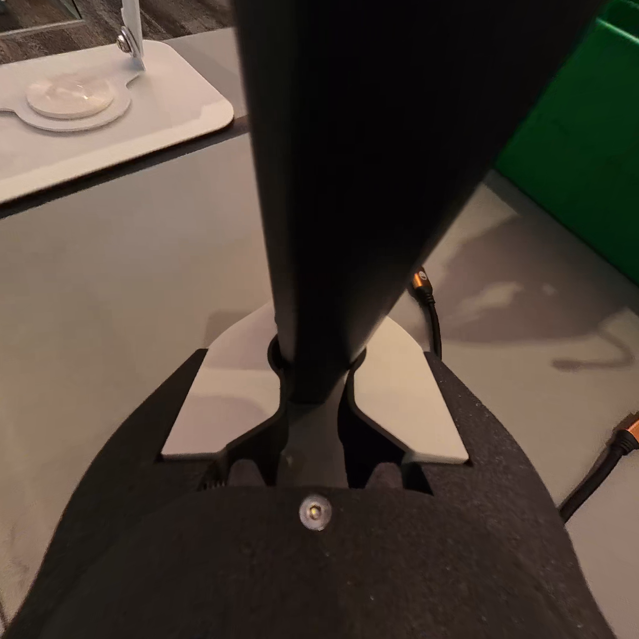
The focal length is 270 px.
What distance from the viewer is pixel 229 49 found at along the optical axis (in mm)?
305

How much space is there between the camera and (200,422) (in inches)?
2.71

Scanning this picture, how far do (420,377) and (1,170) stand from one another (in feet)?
1.010

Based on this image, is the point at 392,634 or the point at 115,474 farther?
the point at 115,474

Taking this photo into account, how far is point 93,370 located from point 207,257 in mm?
92

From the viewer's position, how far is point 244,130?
0.815ft

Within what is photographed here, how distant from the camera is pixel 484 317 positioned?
0.191m

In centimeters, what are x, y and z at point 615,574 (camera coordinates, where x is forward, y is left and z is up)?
(13.4, -14.4, -12.4)

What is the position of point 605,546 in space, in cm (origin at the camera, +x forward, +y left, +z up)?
(13.9, -14.4, -11.4)

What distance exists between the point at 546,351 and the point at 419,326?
0.087 m

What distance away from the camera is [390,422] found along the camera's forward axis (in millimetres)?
70

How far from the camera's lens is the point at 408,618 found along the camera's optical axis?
0.039 metres

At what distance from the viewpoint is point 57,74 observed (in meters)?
0.244

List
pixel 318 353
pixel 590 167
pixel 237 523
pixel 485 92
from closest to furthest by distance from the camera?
pixel 485 92 < pixel 237 523 < pixel 318 353 < pixel 590 167

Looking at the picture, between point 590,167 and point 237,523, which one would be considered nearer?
point 237,523

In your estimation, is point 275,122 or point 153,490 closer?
point 275,122

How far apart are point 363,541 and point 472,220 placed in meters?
0.251

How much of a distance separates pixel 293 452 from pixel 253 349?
0.253 feet

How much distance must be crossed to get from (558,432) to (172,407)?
205mm

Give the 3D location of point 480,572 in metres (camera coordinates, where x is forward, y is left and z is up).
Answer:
(0.043, -0.025, -0.039)

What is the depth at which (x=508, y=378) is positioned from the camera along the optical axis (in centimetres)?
17.3

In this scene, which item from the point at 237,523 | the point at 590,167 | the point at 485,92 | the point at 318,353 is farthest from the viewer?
the point at 590,167

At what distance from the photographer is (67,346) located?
15.3 centimetres
